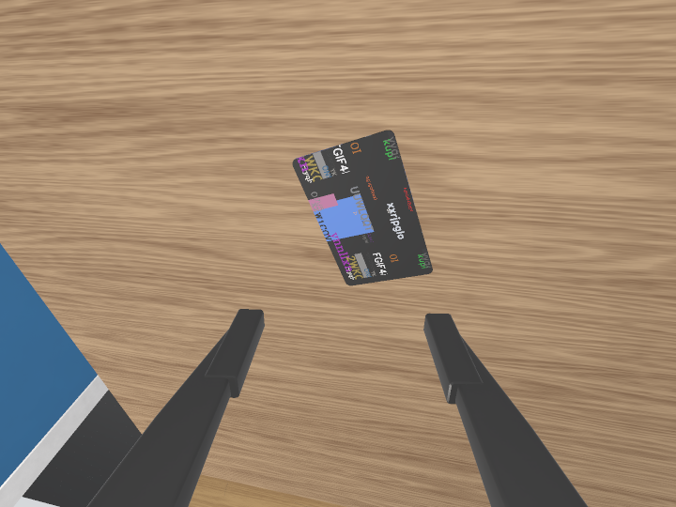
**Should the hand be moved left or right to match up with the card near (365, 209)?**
right

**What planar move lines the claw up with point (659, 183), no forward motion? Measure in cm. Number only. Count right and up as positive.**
[13.5, 5.0]

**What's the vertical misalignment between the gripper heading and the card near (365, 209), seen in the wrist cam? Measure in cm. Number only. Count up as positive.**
2.9

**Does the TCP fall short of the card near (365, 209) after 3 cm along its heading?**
yes

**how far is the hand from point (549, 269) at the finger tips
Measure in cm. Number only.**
11.9

